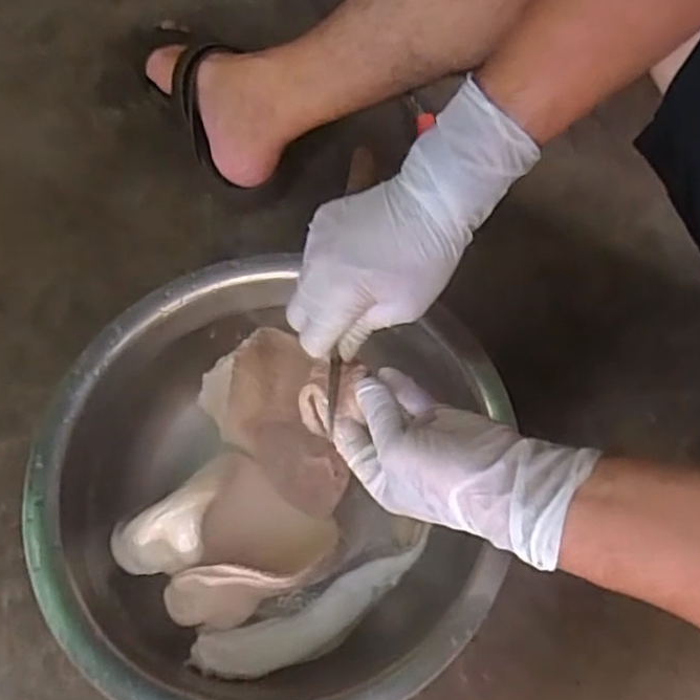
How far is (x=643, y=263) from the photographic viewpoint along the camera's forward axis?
0.678m

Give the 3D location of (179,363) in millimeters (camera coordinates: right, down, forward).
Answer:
(-140, 11, 588)

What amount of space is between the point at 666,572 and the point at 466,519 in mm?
106

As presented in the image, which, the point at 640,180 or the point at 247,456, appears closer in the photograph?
the point at 247,456

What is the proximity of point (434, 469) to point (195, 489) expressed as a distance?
208mm

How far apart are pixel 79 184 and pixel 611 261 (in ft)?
1.830

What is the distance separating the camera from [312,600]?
52.1 centimetres

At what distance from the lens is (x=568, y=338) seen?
2.173 ft

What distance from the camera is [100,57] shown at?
842 mm

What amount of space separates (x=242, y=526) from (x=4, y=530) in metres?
0.218

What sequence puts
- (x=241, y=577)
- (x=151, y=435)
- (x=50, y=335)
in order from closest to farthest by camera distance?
(x=241, y=577)
(x=151, y=435)
(x=50, y=335)

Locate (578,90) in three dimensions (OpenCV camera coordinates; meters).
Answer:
(0.121, -0.137, 0.365)

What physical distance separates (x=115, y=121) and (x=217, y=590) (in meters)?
0.535

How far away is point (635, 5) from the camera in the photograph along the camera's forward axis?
0.335m

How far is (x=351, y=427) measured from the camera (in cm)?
45.3

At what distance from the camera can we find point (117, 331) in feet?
1.790

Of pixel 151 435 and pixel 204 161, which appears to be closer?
pixel 151 435

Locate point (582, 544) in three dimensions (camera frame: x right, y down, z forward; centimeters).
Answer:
(11.3, 9.4, 33.7)

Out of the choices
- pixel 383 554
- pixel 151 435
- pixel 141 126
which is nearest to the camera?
pixel 383 554

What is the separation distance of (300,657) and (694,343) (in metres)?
0.433

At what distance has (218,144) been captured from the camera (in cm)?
69.6

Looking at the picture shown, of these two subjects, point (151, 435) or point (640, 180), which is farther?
point (640, 180)

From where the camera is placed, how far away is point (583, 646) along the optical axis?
52.5 centimetres
